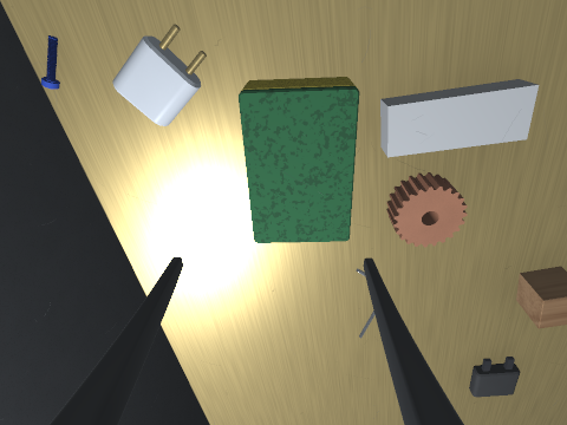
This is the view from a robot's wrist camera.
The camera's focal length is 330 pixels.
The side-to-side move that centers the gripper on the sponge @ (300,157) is 0.014 m right.
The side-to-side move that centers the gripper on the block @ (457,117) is 0.109 m right.
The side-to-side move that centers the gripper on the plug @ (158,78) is 0.068 m left.
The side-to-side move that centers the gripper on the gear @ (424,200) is 0.100 m right.
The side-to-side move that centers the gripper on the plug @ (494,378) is 0.218 m right.
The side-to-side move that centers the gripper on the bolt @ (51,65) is 0.138 m left.
